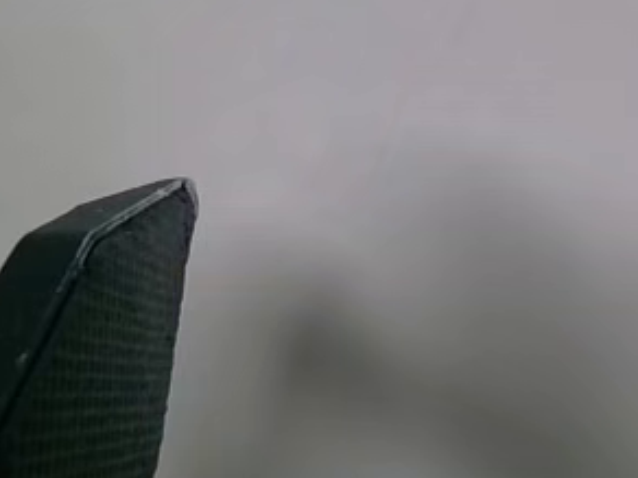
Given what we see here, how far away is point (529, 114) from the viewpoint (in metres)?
0.17

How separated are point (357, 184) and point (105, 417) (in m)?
0.09

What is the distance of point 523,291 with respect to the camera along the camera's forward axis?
0.14 metres

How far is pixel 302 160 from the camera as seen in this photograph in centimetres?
16.7

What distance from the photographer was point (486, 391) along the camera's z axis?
0.14 m

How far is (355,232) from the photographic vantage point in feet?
0.51

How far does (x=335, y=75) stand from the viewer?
0.18m

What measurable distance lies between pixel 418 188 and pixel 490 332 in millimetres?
33

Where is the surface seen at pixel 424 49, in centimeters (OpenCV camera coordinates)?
(2.4, -4.2, 18.7)

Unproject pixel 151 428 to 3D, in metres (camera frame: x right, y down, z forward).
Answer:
(-0.016, 0.018, 0.089)

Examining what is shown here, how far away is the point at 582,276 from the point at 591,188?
21mm

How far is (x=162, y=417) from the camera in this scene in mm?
93

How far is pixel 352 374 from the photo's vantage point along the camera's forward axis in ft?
0.45

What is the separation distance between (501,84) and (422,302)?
0.06 m

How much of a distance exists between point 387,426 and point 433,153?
5.8 cm

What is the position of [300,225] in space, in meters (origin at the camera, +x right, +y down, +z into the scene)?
(-0.003, -0.003, 0.156)

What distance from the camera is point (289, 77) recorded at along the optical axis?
0.18 metres
